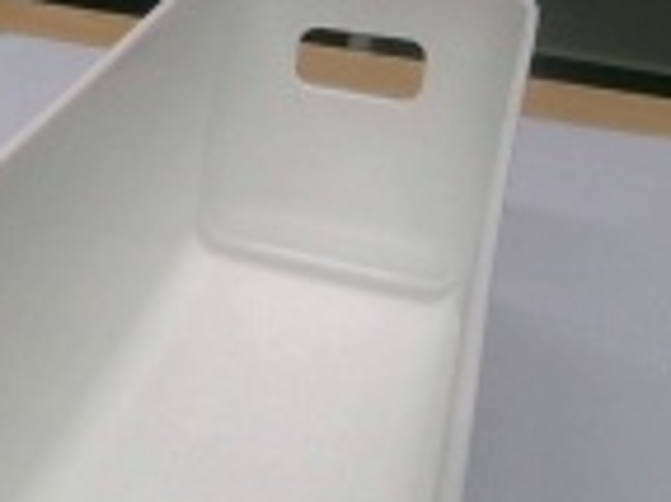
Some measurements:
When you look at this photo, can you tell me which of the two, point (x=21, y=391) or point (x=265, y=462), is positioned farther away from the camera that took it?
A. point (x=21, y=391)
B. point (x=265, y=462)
B.

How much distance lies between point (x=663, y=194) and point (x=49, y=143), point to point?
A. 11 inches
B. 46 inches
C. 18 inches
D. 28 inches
A.

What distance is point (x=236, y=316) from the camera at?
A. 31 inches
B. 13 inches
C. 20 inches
B.

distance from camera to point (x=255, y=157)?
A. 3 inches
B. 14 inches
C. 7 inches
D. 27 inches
B.

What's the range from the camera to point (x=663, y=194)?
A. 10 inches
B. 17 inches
B.

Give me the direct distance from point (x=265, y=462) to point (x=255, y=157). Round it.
4 inches

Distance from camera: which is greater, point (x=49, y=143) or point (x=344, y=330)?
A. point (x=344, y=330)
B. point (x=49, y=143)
A.

